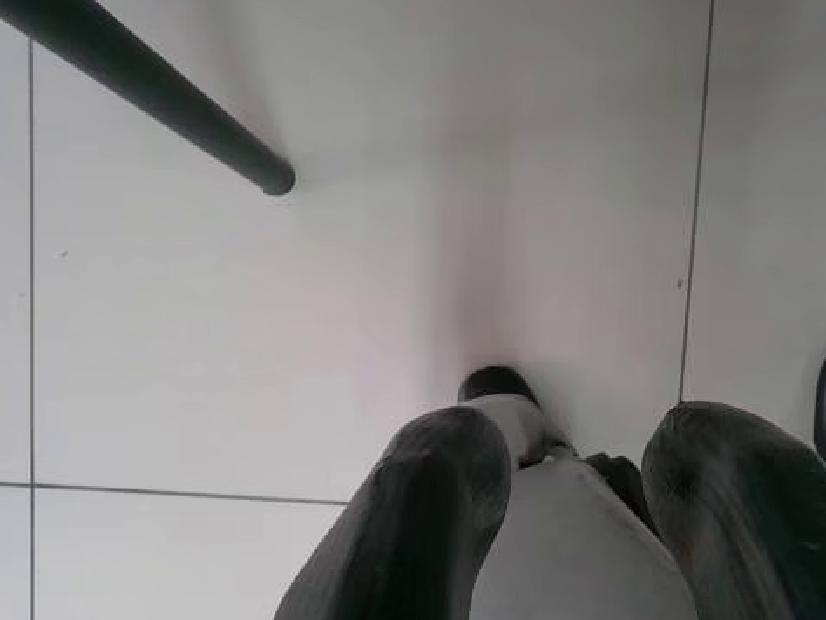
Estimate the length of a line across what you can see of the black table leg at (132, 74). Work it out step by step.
Physical size ≈ 3.1 cm
Edges: (119, 95), (150, 47)
Size in the image = sqrt((150 - 119)^2 + (95 - 47)^2) = 57 px
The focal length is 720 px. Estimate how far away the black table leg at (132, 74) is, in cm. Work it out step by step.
Distance = focal length * physical size / size in the image = 720 * 3.1 / 57 = 39.2 cm
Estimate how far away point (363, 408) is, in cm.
66.3
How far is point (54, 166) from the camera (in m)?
0.627
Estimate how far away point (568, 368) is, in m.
0.656
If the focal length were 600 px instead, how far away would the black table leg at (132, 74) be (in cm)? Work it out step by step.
Distance = focal length * physical size / size in the image = 600 * 3.1 / 57 = 32.6 cm
